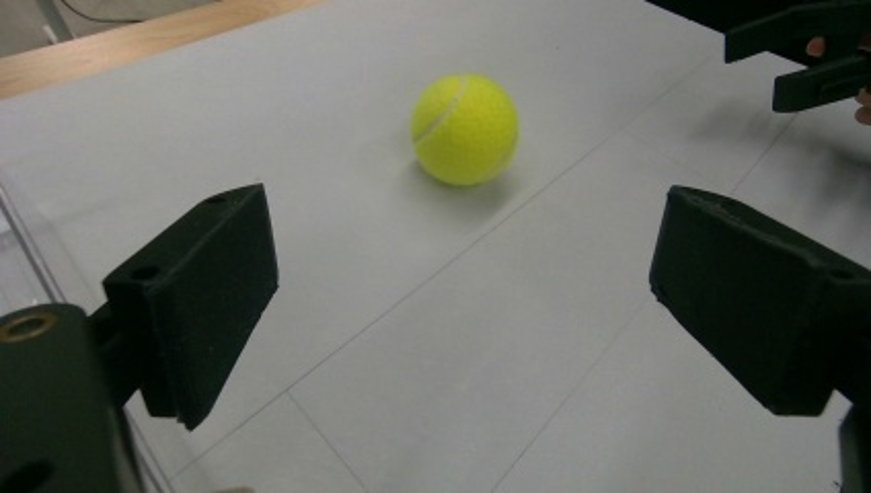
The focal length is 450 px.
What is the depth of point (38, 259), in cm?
22.7
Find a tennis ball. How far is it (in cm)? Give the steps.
Position in the image: (463, 118)
Edges: (464, 74), (464, 183)
Size in pixels = 183 - 74 = 109 px
Physical size ≈ 6.2 cm
Distance from the camera = focal length × physical size / size in pixels = 450 × 6.2 / 109 = 25.6 cm
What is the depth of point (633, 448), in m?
0.200
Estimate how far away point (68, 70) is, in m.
0.368
